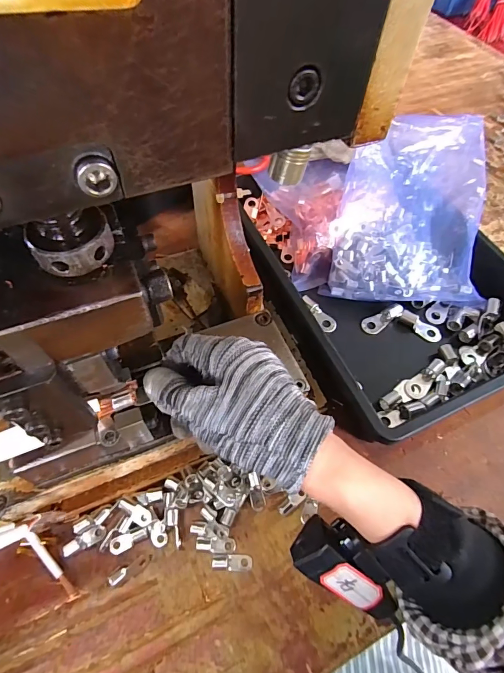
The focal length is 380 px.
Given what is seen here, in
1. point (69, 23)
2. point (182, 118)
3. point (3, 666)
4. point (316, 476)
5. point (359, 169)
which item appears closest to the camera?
point (69, 23)

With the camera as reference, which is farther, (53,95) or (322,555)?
(322,555)

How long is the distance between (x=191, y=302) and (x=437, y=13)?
3.352 ft

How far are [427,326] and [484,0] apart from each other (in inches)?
35.70

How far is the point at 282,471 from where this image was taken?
206 millimetres

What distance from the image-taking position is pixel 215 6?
0.297 feet

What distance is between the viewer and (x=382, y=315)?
448 mm

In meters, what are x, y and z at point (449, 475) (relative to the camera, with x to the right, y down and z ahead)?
(0.185, 0.129, 0.359)

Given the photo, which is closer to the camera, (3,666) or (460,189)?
(3,666)

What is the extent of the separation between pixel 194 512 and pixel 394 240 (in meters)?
0.360

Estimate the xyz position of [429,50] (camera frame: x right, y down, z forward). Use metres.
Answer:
(0.365, -0.585, 0.788)

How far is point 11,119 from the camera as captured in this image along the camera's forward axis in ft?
0.305

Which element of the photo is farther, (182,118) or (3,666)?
(3,666)

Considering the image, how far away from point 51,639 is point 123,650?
5.4 cm

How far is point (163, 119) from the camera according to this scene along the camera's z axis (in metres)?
0.107

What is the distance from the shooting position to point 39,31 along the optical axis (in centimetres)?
8.2

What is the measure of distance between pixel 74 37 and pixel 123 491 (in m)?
0.325

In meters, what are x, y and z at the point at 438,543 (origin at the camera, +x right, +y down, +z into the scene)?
(0.101, 0.112, 0.208)

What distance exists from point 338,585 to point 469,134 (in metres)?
0.464

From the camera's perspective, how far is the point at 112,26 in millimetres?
86

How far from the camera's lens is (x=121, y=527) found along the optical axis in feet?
1.052

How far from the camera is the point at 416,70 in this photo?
753 mm

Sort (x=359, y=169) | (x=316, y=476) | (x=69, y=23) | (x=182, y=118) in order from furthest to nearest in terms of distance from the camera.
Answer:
(x=359, y=169) > (x=316, y=476) > (x=182, y=118) > (x=69, y=23)
